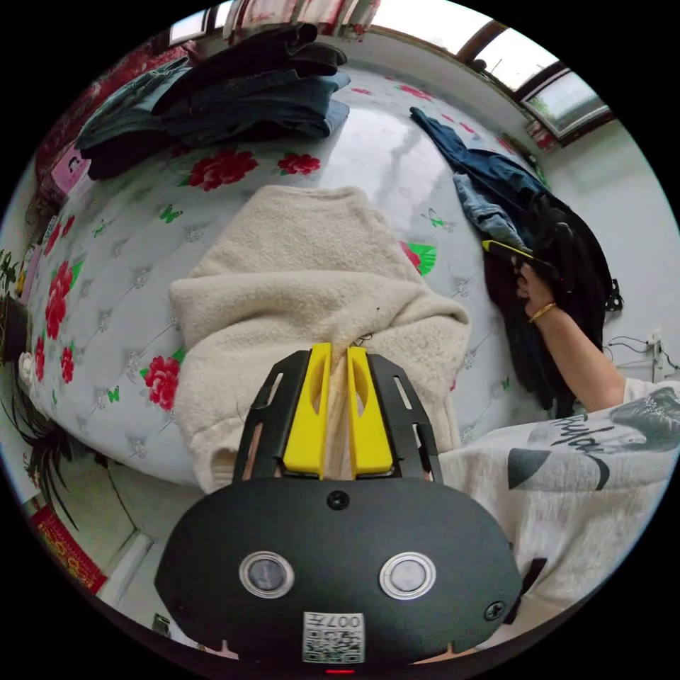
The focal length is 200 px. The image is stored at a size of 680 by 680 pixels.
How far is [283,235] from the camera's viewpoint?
24.3cm

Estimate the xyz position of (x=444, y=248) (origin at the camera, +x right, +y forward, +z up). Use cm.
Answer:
(20.3, 34.1, 19.5)

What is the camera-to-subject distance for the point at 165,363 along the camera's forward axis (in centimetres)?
22.5

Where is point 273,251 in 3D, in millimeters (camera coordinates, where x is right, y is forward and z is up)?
(-93, 242, 127)

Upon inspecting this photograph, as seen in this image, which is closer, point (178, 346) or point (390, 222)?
point (178, 346)

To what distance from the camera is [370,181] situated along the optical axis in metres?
0.323

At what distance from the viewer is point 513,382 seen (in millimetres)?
362

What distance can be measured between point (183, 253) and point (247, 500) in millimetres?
359

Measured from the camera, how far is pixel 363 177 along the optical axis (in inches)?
12.63

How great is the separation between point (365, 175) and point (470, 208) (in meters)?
0.269

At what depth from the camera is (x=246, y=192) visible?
0.268 m

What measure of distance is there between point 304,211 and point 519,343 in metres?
0.499

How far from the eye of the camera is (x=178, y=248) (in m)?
0.237

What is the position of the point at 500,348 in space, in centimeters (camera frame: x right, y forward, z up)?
(34.5, 35.5, -0.5)

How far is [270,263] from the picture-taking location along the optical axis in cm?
24.2

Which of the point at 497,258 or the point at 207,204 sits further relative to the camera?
the point at 497,258

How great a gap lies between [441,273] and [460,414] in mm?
264

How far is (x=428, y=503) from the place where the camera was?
0.145 ft

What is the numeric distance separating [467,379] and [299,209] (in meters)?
0.405

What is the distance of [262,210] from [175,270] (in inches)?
6.60

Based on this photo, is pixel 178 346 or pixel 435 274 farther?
pixel 435 274
